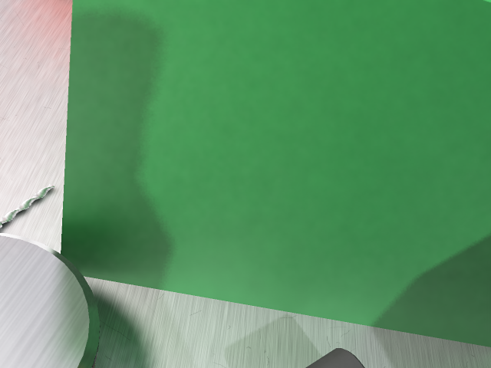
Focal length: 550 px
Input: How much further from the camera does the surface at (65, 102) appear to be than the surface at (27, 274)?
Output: 4.5 inches
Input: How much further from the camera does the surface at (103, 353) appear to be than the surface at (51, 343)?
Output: 1.5 inches
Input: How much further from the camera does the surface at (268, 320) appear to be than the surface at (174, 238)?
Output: 1.4 inches
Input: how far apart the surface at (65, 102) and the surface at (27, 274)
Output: 5.6 inches
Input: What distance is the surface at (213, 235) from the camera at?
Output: 8.9 inches
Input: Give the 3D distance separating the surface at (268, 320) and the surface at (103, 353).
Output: 3.0 inches
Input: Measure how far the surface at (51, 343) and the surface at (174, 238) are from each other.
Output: 2.4 inches
